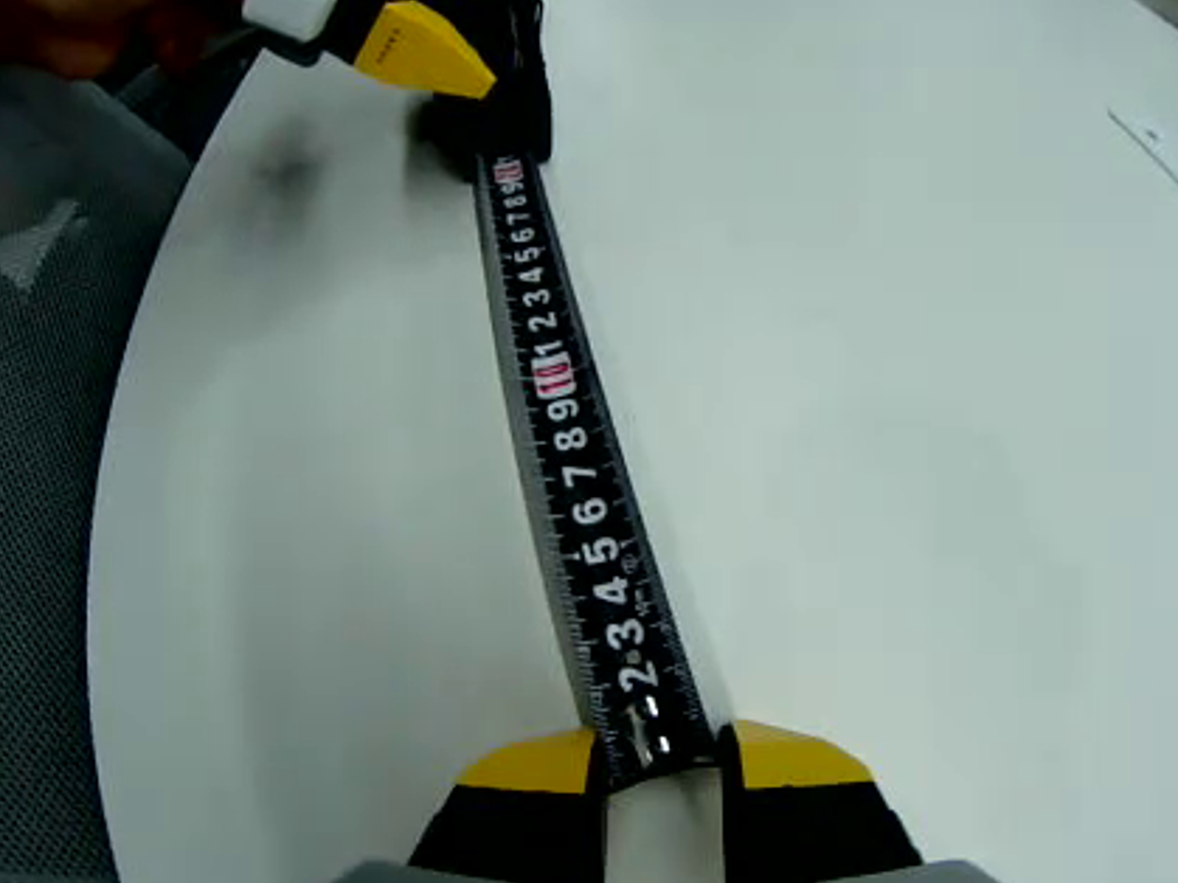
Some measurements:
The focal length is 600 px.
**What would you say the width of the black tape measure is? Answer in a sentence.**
A gripper closing on the black tape measure needs an opening of about 0.025 meters.

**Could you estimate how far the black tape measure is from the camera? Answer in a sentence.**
Along the camera's viewing axis, the black tape measure is 0.127 meters out.

